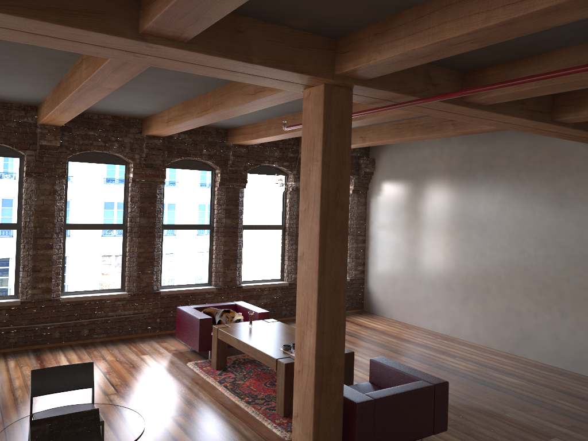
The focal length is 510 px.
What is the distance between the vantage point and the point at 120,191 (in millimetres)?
7965

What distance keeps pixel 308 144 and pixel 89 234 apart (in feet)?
16.1

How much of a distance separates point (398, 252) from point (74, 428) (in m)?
7.66

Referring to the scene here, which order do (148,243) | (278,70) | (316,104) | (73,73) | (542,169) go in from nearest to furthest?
(278,70) < (316,104) < (73,73) < (542,169) < (148,243)

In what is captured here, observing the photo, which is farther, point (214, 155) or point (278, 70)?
point (214, 155)

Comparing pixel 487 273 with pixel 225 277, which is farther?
pixel 225 277

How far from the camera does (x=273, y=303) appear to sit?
30.4ft

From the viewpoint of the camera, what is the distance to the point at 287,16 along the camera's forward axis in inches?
133

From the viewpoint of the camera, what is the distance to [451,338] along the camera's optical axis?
27.7 ft

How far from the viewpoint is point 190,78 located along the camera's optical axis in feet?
17.1

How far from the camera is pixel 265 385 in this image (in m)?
5.94

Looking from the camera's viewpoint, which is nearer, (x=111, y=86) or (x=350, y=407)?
(x=350, y=407)

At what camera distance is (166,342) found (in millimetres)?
7652

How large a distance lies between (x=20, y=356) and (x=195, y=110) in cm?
405

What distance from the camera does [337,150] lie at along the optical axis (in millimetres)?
4004

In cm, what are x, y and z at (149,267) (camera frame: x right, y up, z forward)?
(-228, -112, 801)

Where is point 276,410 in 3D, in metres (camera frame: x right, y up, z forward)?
(-0.18, -2.17, 5.17)

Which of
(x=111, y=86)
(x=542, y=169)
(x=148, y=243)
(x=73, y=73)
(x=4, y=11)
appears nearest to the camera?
(x=4, y=11)

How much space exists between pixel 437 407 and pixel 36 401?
4040mm

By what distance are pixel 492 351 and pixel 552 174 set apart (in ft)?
9.18

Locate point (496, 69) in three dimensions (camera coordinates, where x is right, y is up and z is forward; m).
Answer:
(1.73, 1.09, 4.34)

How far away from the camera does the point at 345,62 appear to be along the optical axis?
372 cm

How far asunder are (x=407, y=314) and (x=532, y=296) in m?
2.56
